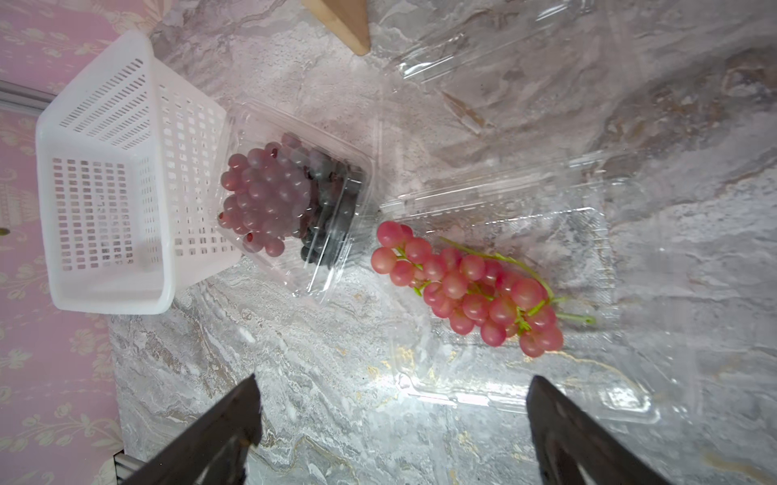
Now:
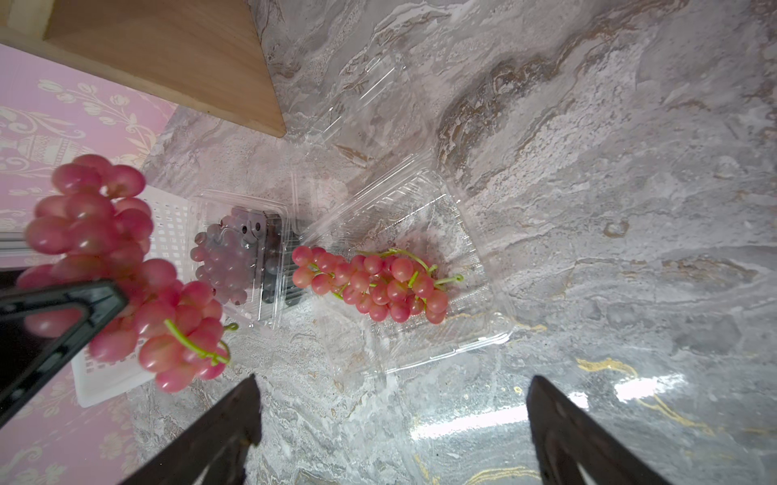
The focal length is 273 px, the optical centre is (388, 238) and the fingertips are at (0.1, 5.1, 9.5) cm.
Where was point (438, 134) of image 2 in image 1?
[606, 123]
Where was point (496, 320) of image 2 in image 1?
[606, 375]
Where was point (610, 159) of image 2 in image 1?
out of view
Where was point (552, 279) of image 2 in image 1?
[706, 355]
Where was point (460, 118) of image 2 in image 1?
[649, 112]
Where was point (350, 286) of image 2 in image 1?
[435, 285]
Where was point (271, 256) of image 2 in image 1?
[335, 216]
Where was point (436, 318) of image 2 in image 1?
[535, 352]
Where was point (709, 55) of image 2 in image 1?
out of view
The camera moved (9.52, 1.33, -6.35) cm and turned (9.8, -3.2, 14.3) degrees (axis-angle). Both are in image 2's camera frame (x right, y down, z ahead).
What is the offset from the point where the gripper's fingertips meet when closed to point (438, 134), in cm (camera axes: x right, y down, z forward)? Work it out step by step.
Match in image 1: (606, 123)
Lens distortion: small
Corrected for the turn = (606, 123) rotated by (-9.8, 3.2, -14.3) degrees = (586, 121)
Disparity in x = 586 - 438 = 148 px
Pixels from centre = 586 - 388 = 198 px
Depth = (focal length * move right - pixels from centre * move ahead) / disparity = (273 * 9.52 - 198 * (-6.35)) / 148 = (2598.96 - (-1257.3)) / 148 = 3856.26 / 148 = 26.1 cm
Right of the camera ≈ 4.8 cm
Down from the camera ≈ -9.3 cm
Offset = (right, down, depth) - fingertips = (4.8, -9.3, 26.1) - (0.1, 5.1, 9.5) = (4.7, -14.4, 16.6) cm
Between the fingers? no
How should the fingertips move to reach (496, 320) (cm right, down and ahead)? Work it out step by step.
Match in image 1: (606, 375)
Lens distortion: small
Corrected for the turn = (606, 375) rotated by (-9.8, 3.2, -14.3) degrees = (693, 376)
Disparity in x = 693 - 496 = 197 px
Pixels from centre = 693 - 388 = 305 px
Depth = (focal length * move right - pixels from centre * move ahead) / disparity = (273 * 9.52 - 305 * (-6.35)) / 197 = (2598.96 - (-1936.75)) / 197 = 4535.71 / 197 = 23.0 cm
Right of the camera ≈ 9.1 cm
Down from the camera ≈ 6.5 cm
Offset = (right, down, depth) - fingertips = (9.1, 6.5, 23.0) - (0.1, 5.1, 9.5) = (9.0, 1.4, 13.5) cm
Between the fingers? no
